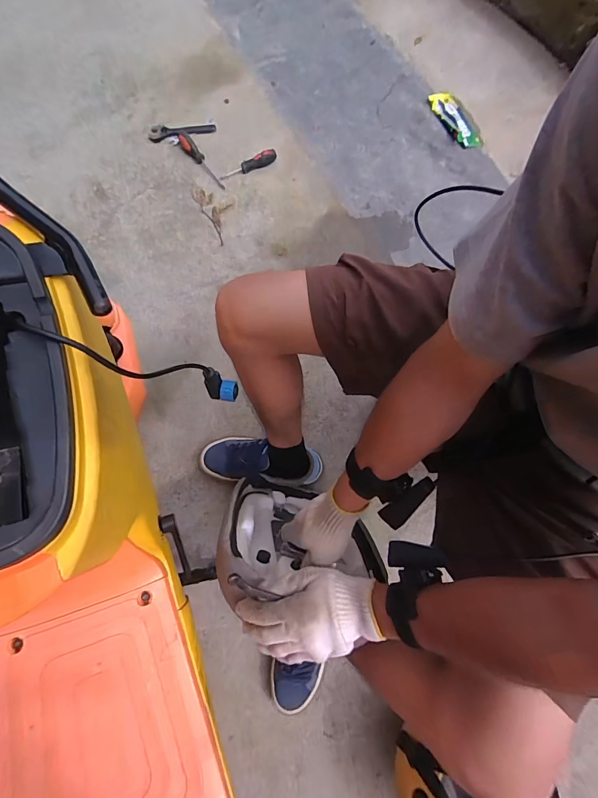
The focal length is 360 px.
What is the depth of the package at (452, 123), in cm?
110.2
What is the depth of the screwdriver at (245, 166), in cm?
106.7
